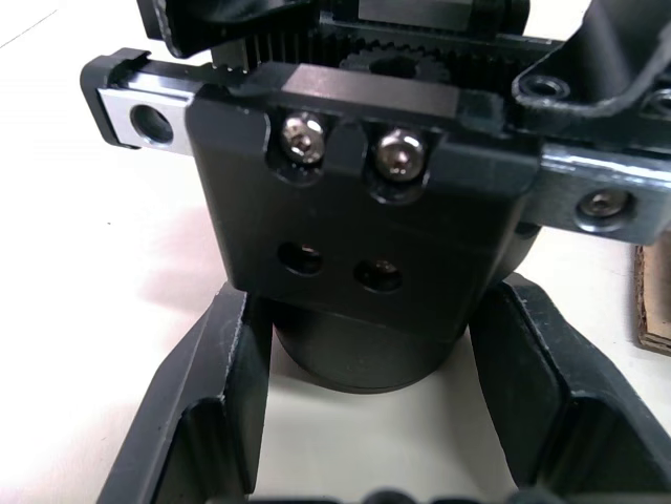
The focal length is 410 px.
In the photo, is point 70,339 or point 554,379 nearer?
point 554,379

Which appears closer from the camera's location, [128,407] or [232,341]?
[232,341]

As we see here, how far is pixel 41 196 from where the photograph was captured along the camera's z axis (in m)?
0.129

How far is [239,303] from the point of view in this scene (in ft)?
0.234

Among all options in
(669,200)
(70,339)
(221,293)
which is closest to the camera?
(669,200)

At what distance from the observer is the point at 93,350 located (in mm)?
95

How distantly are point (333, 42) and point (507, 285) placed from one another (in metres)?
0.049

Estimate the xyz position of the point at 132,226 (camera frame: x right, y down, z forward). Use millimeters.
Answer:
(-59, -7, 119)

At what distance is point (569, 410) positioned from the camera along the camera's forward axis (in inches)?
2.24

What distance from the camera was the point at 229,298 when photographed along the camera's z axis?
0.073m

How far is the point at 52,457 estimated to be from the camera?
3.16 inches

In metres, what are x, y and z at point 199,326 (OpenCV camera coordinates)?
(-0.022, 0.012, 0.068)

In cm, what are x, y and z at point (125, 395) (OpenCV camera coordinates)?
(-4.5, 3.1, 8.8)

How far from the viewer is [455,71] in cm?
6.2

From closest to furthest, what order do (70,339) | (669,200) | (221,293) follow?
(669,200) → (221,293) → (70,339)

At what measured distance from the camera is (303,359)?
0.275ft

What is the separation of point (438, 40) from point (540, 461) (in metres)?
0.066

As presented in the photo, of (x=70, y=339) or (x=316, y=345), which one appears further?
(x=70, y=339)

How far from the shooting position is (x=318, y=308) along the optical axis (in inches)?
2.44

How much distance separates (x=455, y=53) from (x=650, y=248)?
85mm

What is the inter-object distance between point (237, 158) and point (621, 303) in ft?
0.331

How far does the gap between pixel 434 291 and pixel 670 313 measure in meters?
0.076

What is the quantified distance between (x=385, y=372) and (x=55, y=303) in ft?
0.276
